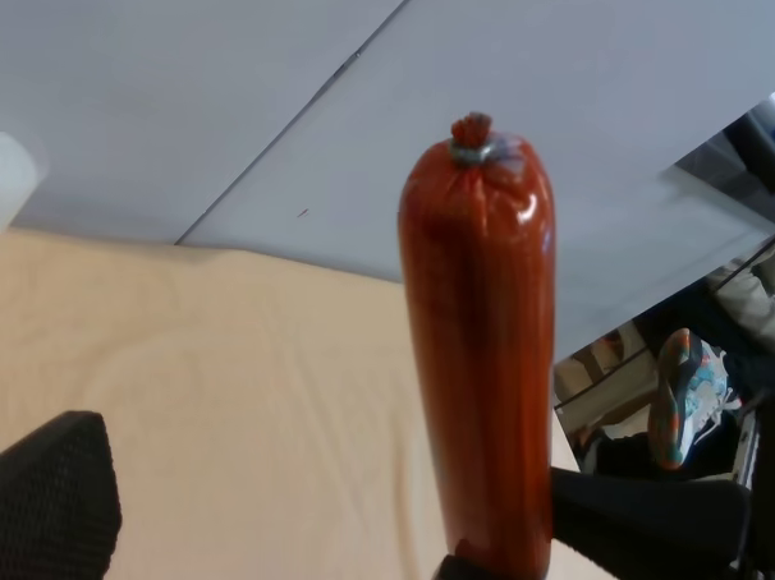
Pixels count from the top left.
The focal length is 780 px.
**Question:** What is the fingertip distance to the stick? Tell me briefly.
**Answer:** Around 1.1 inches, I'd say.

